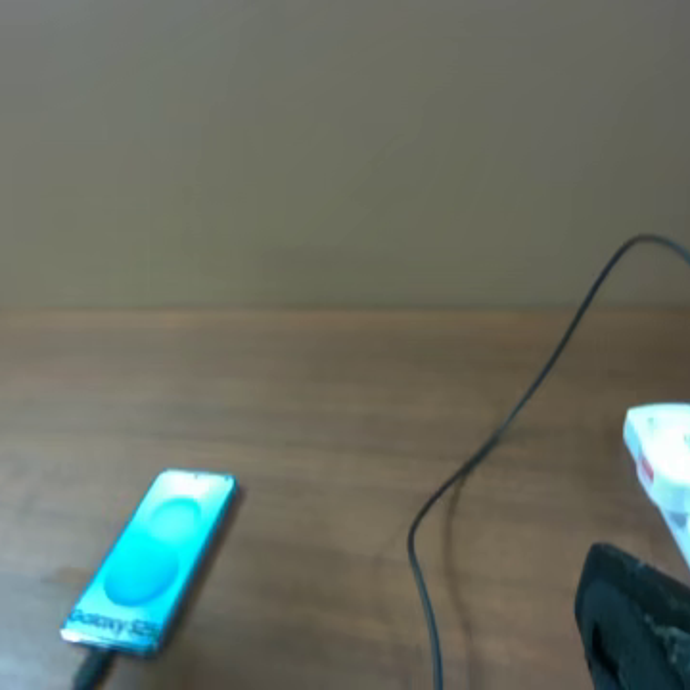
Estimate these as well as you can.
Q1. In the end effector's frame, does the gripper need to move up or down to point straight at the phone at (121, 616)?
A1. down

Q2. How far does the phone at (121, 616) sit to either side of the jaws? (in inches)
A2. left by 3.9 inches

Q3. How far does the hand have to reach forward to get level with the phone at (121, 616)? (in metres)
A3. 0.204 metres

